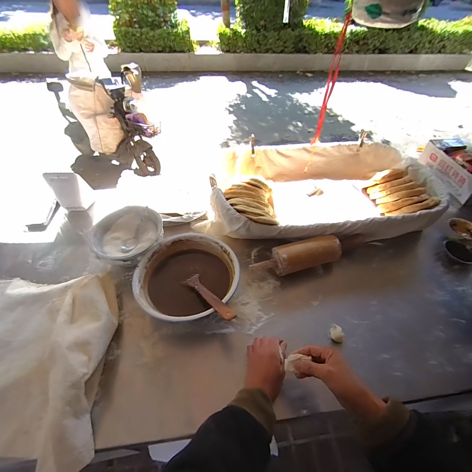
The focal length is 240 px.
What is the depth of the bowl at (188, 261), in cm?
63.6
